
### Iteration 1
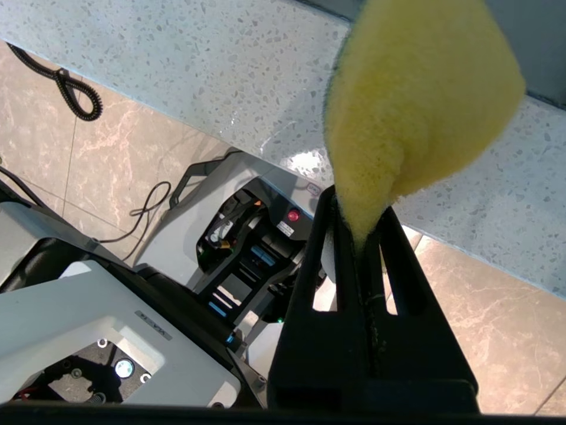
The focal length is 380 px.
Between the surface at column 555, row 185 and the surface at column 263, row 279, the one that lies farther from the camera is the surface at column 263, row 279.

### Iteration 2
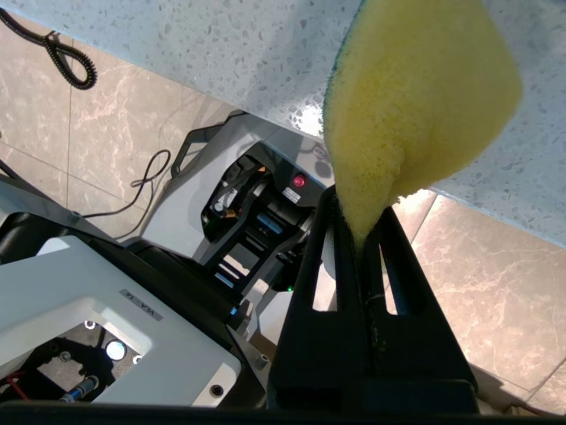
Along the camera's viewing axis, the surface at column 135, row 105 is 127 cm out.
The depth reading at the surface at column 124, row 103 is 128 cm.
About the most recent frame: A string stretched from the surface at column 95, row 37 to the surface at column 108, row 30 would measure 1 cm.
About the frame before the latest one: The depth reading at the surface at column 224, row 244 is 106 cm.
